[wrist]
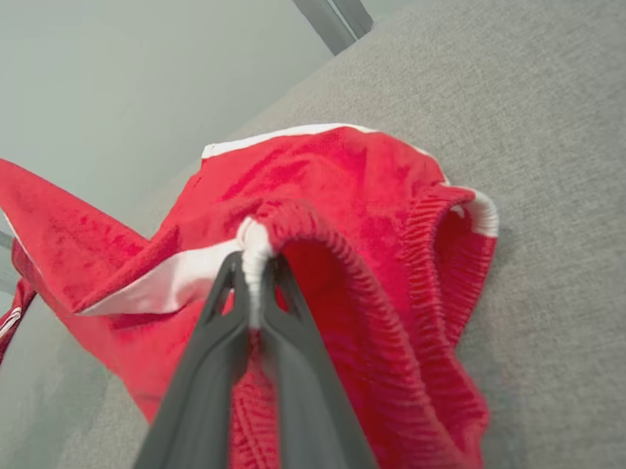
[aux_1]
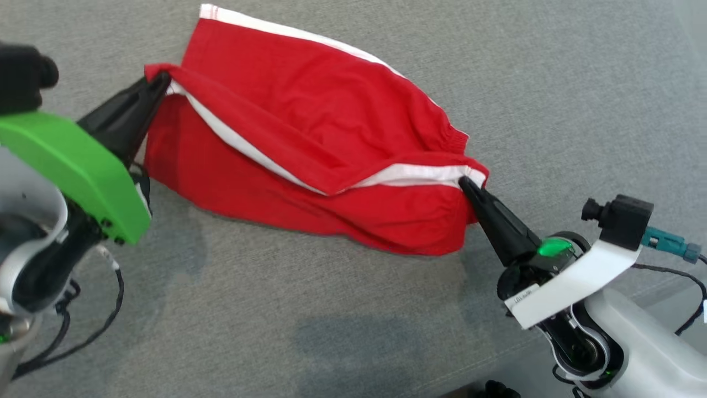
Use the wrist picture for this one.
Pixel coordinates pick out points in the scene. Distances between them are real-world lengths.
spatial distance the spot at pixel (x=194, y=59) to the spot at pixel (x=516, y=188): 23.9 inches
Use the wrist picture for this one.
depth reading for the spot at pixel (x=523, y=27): 9.0 inches
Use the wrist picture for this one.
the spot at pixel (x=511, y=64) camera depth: 8.6 inches
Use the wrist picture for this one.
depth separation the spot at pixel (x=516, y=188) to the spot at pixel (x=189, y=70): 18.9 inches
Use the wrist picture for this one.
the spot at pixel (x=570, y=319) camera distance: 5.7 inches
